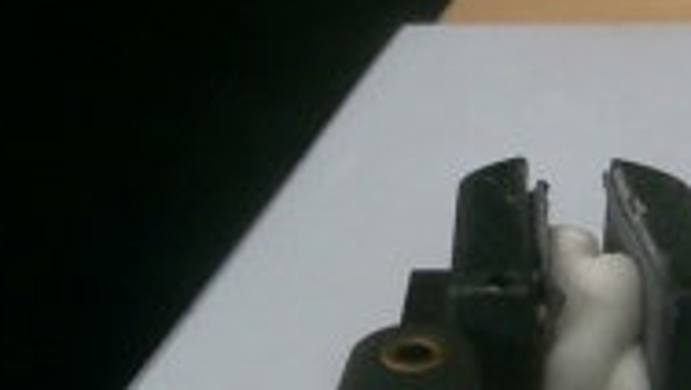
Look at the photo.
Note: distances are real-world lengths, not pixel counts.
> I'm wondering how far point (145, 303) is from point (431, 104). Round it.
Roughly 53 centimeters
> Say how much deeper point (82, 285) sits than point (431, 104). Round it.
Roughly 40 centimeters
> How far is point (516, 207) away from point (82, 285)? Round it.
Roughly 85 centimeters
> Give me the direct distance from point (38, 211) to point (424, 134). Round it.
Roughly 52 centimeters
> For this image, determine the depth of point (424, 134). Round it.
Roughly 48 centimeters
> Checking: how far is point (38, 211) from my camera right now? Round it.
Roughly 86 centimeters
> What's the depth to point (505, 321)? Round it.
Roughly 8 centimeters
